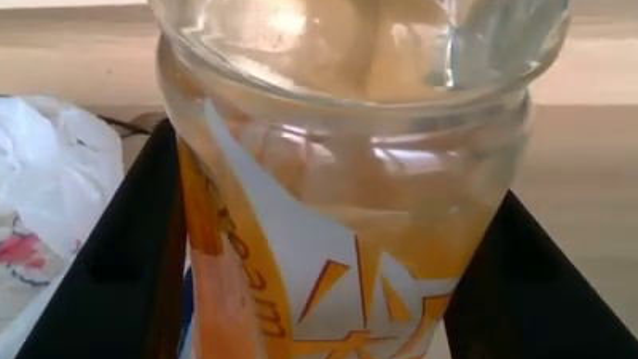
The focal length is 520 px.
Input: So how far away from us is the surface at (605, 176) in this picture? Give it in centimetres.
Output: Estimated at 48.4 cm.
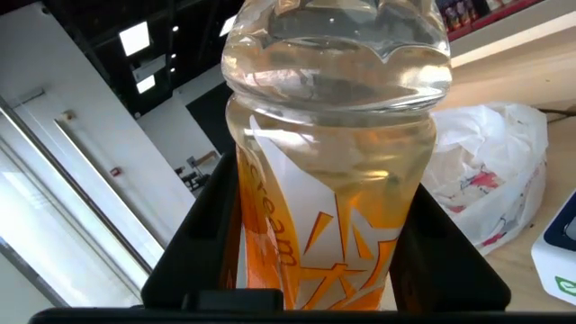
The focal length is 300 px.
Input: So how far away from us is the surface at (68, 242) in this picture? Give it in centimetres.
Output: Estimated at 245.5 cm.
